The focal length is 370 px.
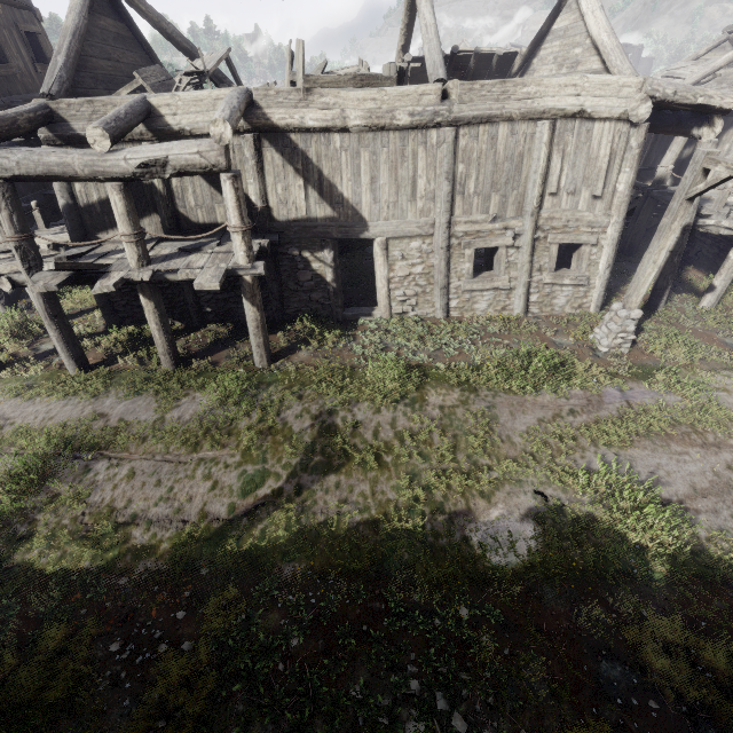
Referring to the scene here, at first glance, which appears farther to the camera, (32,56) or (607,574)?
(32,56)

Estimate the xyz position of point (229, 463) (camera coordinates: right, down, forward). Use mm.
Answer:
(-2624, 1856, 7027)

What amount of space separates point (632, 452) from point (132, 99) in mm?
12811

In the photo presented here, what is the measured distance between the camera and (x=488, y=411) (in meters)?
7.94

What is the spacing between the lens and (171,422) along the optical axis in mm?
7867

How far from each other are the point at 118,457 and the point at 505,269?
10.7m

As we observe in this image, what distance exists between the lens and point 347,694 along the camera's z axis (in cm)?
452

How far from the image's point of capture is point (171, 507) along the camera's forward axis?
628 centimetres

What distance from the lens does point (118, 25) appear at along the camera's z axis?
11.5 m

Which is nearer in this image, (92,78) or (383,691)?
(383,691)

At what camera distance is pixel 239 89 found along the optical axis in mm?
8016

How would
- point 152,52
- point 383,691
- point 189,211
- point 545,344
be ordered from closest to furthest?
1. point 383,691
2. point 189,211
3. point 545,344
4. point 152,52

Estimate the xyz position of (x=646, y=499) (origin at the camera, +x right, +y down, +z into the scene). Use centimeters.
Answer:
(468, 223, 613)

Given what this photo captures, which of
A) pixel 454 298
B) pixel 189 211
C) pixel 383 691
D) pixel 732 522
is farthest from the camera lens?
pixel 454 298

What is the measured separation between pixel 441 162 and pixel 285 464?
26.5ft

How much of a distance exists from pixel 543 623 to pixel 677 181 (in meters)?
19.4

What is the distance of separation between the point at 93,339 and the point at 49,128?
206 inches

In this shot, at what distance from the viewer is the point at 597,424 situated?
7777mm

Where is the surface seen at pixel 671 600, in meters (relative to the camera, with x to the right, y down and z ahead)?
(4.44, 3.41, 5.34)

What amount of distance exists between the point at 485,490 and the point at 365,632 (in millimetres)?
2919

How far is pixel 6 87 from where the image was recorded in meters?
12.7

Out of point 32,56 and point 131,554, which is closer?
point 131,554

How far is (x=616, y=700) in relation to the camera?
14.7 feet
